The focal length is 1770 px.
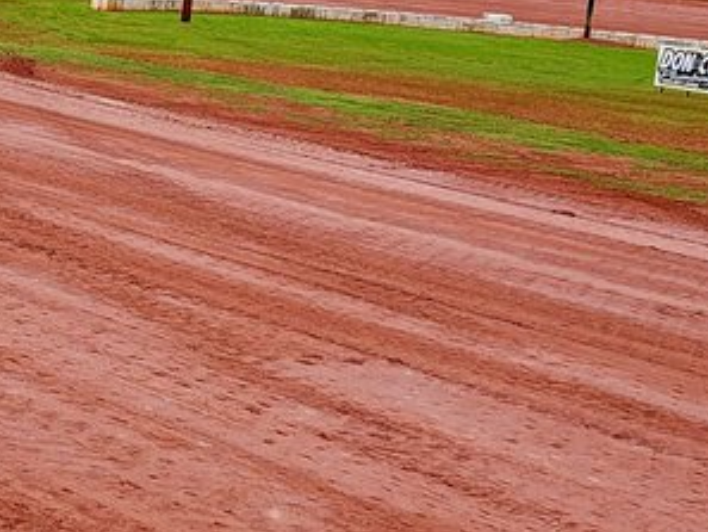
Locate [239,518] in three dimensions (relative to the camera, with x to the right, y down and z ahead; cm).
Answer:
(-42, 92, 647)

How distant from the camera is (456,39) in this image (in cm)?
4278

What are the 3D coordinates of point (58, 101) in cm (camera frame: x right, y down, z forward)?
(-342, -192, 2039)

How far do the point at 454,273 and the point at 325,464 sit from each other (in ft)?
16.6

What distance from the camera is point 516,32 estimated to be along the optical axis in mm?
48215

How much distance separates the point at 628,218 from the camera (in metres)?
16.5

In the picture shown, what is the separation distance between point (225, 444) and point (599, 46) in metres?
39.9

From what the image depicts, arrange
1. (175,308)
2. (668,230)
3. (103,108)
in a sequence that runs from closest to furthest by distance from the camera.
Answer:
(175,308) → (668,230) → (103,108)

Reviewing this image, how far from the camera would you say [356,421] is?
8068 mm

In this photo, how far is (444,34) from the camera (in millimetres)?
44182

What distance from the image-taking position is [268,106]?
2284cm

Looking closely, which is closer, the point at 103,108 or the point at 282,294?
the point at 282,294

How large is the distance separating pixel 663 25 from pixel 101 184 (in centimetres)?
4760

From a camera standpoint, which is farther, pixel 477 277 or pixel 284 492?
pixel 477 277

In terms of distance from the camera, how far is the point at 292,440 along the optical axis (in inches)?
298

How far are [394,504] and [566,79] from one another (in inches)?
1107

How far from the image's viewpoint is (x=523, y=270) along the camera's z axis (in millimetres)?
12687

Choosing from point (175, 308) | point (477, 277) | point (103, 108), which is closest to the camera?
point (175, 308)

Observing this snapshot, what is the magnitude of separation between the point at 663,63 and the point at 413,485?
29.2 meters

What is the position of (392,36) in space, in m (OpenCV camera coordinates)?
(0.77, -5.15, 40.82)

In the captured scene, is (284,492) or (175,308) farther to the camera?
(175,308)

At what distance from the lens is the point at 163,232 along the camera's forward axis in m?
12.3

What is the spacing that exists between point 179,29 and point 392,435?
28.5 metres
